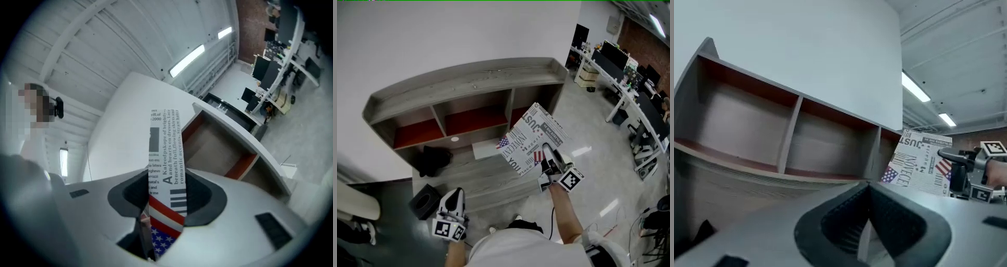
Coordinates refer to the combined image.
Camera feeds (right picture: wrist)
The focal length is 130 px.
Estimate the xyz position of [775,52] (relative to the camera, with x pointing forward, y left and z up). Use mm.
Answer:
(438, 269, 306)

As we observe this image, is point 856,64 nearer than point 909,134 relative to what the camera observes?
No

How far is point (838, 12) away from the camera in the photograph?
2.025 ft

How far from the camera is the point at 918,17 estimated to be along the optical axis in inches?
42.77

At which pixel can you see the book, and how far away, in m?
[924,161], 0.312 m

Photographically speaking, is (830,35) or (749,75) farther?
(830,35)

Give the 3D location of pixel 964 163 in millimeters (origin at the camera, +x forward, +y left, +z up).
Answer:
(239, -311, -91)

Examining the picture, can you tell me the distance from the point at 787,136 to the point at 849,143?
0.966 ft

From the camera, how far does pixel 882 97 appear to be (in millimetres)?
724

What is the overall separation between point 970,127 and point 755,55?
604.2cm

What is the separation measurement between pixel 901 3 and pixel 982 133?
17.577 ft

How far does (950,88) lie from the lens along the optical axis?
221.5 centimetres

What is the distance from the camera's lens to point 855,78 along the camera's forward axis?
63.2 centimetres

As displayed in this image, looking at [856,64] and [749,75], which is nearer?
[749,75]

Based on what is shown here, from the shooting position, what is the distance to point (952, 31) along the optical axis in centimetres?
104.6

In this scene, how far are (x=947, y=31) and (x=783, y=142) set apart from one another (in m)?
2.305

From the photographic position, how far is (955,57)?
1440 millimetres

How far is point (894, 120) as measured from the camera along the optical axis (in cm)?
75.6
